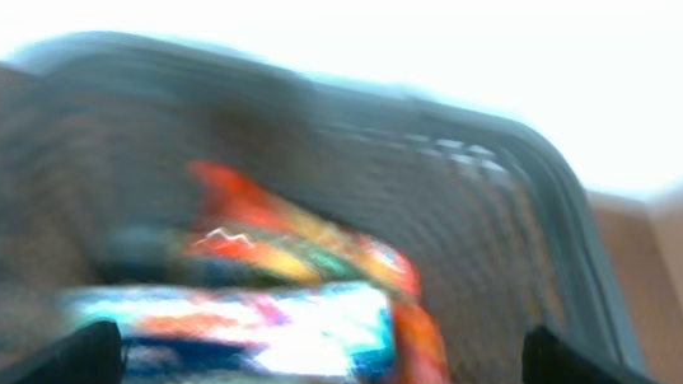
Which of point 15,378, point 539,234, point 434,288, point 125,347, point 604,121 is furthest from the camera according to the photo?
point 604,121

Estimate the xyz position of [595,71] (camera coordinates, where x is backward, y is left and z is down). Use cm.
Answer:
(-53.7, -32.2, -15.2)

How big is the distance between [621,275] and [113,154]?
2.871 ft

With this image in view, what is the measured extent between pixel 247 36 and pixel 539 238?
0.369 m

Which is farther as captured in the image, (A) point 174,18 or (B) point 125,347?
(A) point 174,18

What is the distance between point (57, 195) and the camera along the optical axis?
44.9cm

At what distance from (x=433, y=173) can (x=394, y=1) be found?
18.7 cm

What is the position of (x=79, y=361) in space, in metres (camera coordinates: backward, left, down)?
(-0.076, 0.051, 0.033)

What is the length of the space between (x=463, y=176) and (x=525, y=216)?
68 mm

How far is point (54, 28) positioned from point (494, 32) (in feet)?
1.614

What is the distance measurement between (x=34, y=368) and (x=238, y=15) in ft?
1.423

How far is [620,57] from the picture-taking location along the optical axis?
1.698 ft

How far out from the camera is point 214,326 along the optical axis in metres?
0.336

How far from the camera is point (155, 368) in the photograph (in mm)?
332

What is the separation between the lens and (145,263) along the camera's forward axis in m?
0.411

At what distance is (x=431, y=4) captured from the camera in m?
0.441

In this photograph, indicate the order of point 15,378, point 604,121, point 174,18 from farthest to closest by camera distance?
point 604,121
point 174,18
point 15,378

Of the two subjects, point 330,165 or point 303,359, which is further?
point 330,165

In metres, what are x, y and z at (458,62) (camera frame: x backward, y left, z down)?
(-0.516, -0.143, -0.158)

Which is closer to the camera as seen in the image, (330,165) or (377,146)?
(377,146)

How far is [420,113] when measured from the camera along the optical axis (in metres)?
0.331

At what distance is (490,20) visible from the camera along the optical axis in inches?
18.21

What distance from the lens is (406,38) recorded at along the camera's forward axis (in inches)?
18.78
